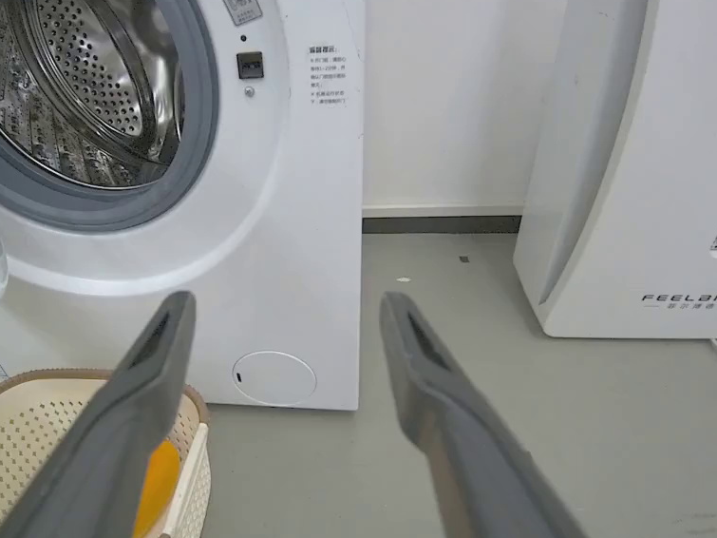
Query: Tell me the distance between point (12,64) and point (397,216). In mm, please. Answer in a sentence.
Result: The vector from point (12,64) to point (397,216) has a length of 761 mm.
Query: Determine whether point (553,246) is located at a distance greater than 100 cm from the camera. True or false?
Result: false
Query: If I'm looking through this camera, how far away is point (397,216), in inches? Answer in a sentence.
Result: The camera sees point (397,216) at a depth of 40.8 in.
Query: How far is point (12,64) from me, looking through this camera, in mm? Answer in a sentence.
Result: The range from the camera to point (12,64) is 665 mm.
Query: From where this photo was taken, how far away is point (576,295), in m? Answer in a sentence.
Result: From the lens, point (576,295) is about 0.744 m away.
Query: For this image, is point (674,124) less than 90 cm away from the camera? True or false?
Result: true
